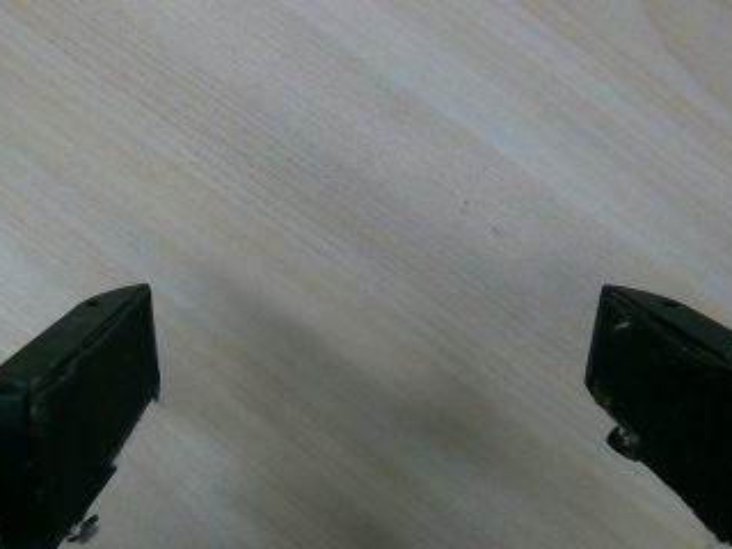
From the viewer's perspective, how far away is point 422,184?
0.132 m

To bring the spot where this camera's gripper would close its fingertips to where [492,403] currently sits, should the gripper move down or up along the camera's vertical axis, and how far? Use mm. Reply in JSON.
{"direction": "down", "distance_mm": 26}

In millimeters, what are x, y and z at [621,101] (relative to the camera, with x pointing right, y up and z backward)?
(69, 47, -141)

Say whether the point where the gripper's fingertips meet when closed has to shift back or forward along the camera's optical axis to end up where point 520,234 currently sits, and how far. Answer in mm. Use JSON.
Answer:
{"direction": "forward", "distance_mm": 21}

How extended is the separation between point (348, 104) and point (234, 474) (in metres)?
0.099

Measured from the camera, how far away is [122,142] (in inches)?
4.93

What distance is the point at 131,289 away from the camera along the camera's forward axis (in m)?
0.085

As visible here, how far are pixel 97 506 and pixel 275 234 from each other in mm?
80

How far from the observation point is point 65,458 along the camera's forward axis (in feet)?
0.202

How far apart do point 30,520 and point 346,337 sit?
0.257ft

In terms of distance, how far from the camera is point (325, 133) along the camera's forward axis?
13.1 cm

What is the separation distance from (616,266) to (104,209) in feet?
0.441

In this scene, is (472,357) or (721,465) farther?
(472,357)

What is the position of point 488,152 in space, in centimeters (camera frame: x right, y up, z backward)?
(3.2, 3.3, -13.5)

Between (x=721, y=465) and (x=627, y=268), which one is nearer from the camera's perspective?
(x=721, y=465)

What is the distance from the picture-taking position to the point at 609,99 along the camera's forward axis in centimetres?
14.1

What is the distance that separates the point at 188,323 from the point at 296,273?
0.098 ft

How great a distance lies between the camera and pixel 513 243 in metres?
0.133

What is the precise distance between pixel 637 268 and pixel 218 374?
112mm

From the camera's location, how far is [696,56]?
0.475 ft

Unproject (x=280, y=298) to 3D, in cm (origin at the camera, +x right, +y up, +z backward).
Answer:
(-2.2, -0.6, -12.5)

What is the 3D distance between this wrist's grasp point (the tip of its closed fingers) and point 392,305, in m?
0.017

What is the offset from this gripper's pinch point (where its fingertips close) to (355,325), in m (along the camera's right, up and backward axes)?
(-0.003, -0.007, -0.014)

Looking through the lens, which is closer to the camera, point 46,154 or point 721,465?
point 721,465

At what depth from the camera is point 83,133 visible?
0.124 m
